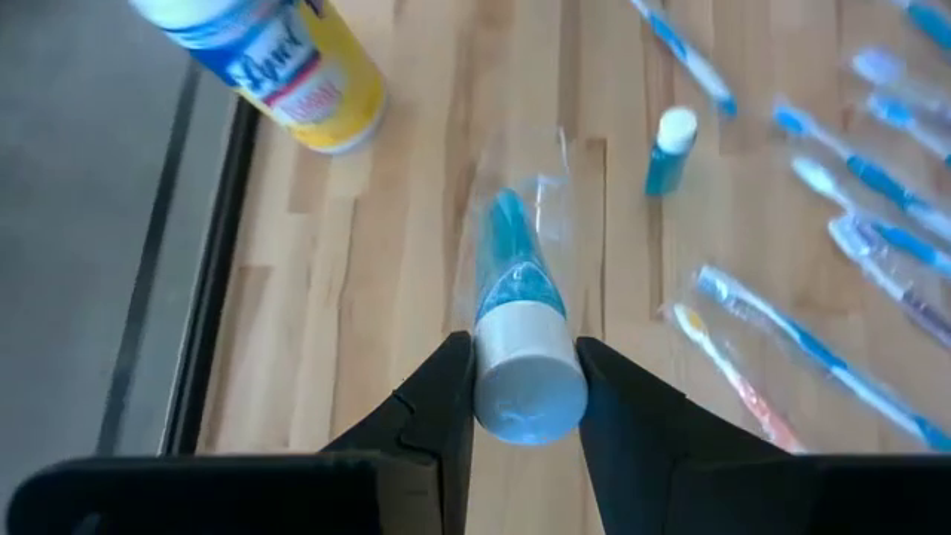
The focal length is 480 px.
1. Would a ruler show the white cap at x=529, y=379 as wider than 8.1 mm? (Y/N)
Y
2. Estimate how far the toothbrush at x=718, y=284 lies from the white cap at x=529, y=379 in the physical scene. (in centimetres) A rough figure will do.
Estimated: 34 cm.
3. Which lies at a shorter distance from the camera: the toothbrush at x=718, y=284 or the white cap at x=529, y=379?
Going with the white cap.
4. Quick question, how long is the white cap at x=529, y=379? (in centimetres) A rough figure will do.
I'd put the white cap at x=529, y=379 at 3 cm.
